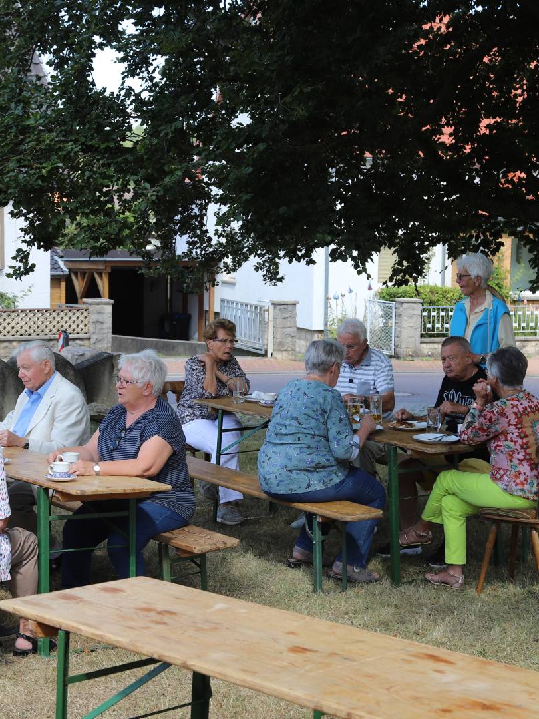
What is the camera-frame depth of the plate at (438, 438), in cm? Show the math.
Edges: (412, 437), (459, 438)
True span across the view ~ 29.6 cm
Span in pixels = sqrt((459 - 412)**2 + (438 - 437)**2) = 47 px
Focal length ~ 1090 px
Depth = focal length * true span / span in pixels = 1090 * 29.6 / 47 = 686.5 cm
